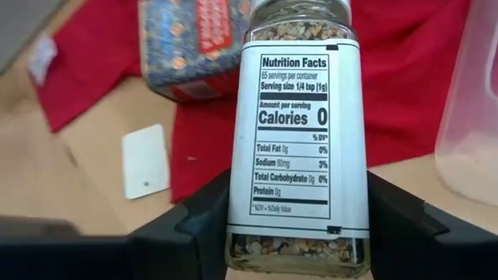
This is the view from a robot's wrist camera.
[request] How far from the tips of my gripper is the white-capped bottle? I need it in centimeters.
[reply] 3.0
